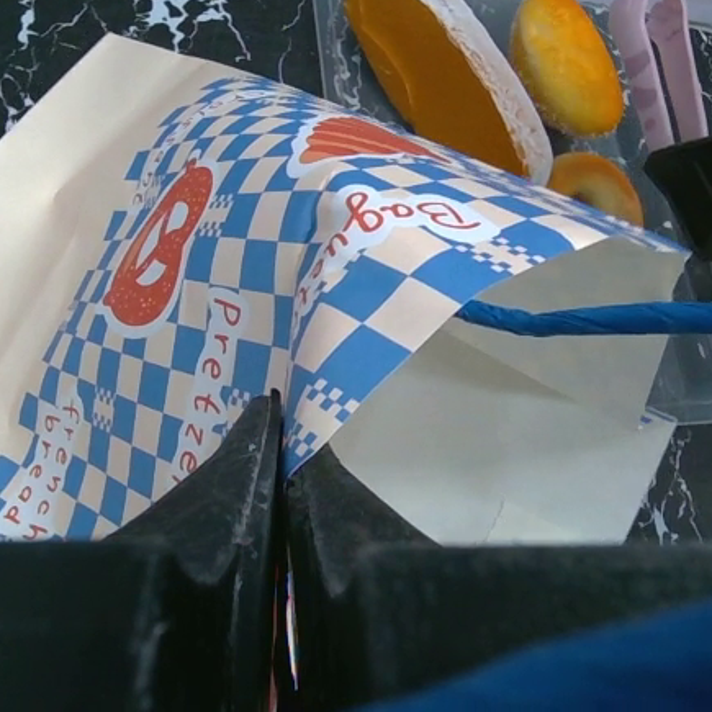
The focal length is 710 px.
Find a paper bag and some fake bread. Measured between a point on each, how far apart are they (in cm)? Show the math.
Paper bag: at (205, 244), depth: about 17.7 cm
Fake bread: at (436, 61), depth: about 45.6 cm
Difference in the image plane: about 19.0 cm
Depth difference = 45.6 - 17.7 = 27.9 cm
Distance = sqrt(difference in the image plane^2 + depth difference^2) = sqrt(19.0^2 + 27.9^2) = 33.8 cm
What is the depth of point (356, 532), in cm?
8.0
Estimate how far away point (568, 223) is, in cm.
14.0
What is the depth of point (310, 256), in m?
0.146
